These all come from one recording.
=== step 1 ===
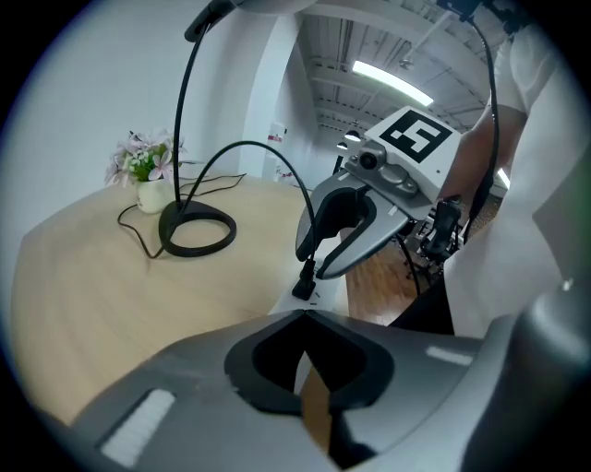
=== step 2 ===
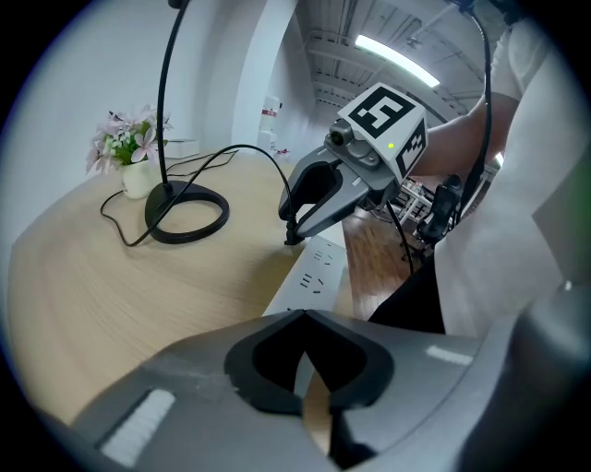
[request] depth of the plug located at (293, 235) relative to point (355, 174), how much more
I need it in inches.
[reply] 1.3 inches.
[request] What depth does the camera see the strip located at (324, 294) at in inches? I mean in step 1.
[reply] 6.1 inches.
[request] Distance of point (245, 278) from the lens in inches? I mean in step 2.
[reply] 6.3 inches.
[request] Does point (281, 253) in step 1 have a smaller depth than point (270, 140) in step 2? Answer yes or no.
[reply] Yes.
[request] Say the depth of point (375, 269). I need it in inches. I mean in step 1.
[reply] 59.1 inches.
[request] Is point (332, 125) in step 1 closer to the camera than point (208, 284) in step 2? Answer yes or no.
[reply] No.
